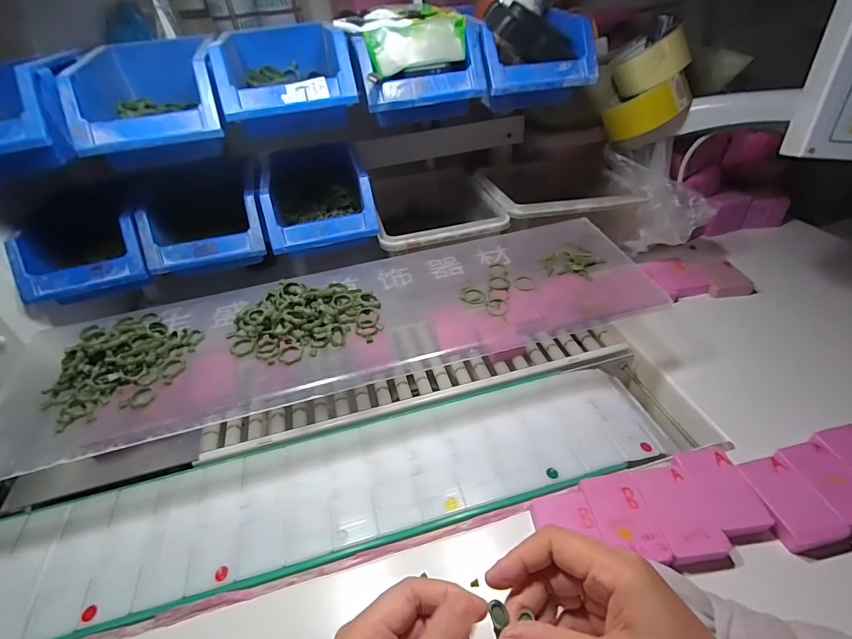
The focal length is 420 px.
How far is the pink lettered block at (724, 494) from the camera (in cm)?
35.4
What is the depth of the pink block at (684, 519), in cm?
34.1
